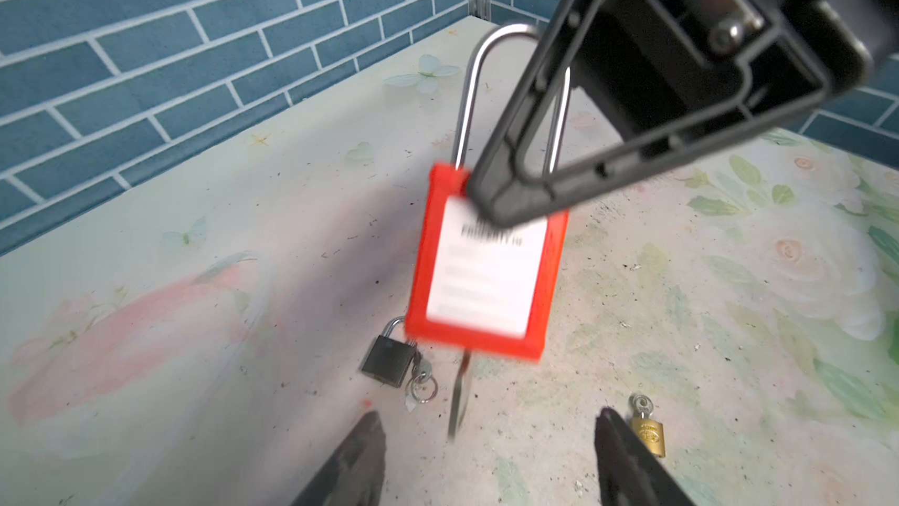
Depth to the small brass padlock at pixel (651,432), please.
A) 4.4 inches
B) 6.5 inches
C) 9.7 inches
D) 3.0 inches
C) 9.7 inches
